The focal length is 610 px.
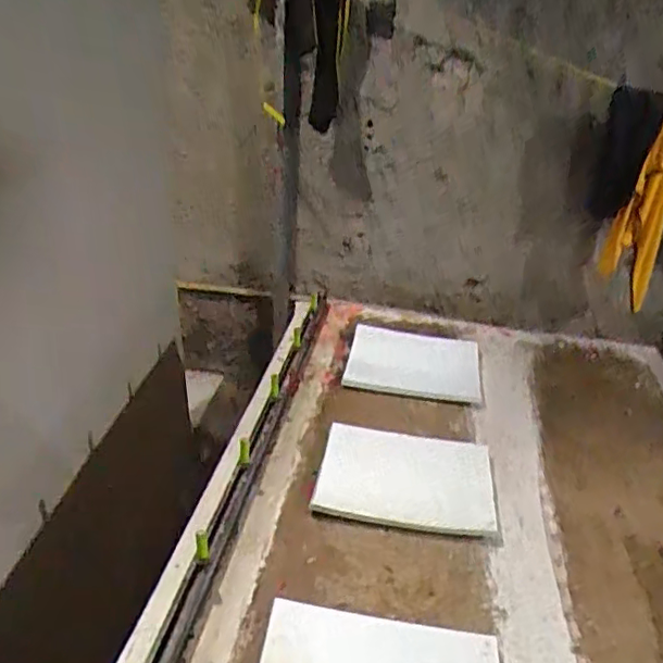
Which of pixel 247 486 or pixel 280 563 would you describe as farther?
pixel 247 486

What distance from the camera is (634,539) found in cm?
87.2

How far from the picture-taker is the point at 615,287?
181.2 cm

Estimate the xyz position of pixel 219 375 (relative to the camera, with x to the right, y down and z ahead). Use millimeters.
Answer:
(-418, 163, 2273)

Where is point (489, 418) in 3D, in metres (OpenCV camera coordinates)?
(0.284, 0.157, 1.100)

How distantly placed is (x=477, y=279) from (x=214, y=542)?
1362 millimetres

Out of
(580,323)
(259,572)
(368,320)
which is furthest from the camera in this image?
(580,323)

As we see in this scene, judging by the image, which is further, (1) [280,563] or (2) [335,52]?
(2) [335,52]

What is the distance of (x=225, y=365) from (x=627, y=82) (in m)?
1.553

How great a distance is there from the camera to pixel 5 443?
1.021 metres

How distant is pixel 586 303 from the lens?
1.939 m

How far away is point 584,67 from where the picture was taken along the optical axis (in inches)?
64.02

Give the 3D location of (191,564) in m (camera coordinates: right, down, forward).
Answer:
(-0.173, 0.288, 0.756)

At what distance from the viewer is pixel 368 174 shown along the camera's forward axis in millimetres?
1834

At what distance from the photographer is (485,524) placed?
868 mm

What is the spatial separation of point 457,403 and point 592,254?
999 mm

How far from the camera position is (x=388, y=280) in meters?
2.000

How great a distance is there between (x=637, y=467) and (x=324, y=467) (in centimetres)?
52.9

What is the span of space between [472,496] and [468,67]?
1215mm

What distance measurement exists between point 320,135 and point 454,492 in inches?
47.57

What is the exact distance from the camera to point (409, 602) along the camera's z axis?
0.764m

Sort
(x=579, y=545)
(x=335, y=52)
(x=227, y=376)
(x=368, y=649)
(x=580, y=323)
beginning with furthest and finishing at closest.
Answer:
(x=227, y=376), (x=580, y=323), (x=335, y=52), (x=579, y=545), (x=368, y=649)
